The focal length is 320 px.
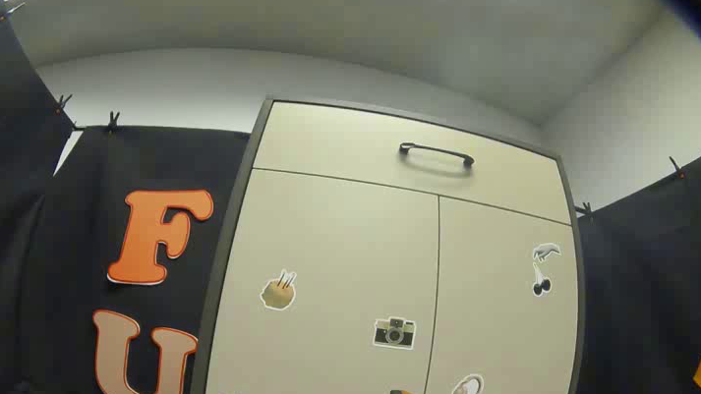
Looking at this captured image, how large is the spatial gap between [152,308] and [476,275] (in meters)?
0.732

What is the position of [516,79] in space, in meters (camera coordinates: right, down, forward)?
(1.245, -1.053, 1.968)

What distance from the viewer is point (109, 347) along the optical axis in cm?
53.5

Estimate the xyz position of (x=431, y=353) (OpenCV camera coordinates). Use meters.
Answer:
(0.100, 0.200, 0.315)

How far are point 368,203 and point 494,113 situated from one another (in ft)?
7.293

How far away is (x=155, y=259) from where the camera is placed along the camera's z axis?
69.0cm

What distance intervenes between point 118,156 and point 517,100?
257.1 cm

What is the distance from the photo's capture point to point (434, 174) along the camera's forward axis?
0.451 m

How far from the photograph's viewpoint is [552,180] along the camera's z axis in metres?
0.484

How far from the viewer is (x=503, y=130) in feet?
6.937

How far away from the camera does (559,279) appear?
1.229 ft

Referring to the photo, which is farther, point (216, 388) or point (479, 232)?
point (479, 232)

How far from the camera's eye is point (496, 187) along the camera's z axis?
0.452m

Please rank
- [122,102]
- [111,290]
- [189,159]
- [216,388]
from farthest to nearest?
[122,102] → [189,159] → [111,290] → [216,388]

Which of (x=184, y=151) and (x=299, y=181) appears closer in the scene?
(x=299, y=181)

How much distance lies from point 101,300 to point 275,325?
0.645m

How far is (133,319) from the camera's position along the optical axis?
23.36 inches

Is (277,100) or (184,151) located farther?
(184,151)

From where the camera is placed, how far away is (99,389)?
467 millimetres

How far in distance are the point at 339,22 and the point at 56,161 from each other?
1.845m

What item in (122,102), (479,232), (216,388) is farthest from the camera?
(122,102)

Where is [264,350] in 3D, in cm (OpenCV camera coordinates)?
(-9.1, 18.7, 29.3)

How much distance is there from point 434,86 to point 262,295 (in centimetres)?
224.4
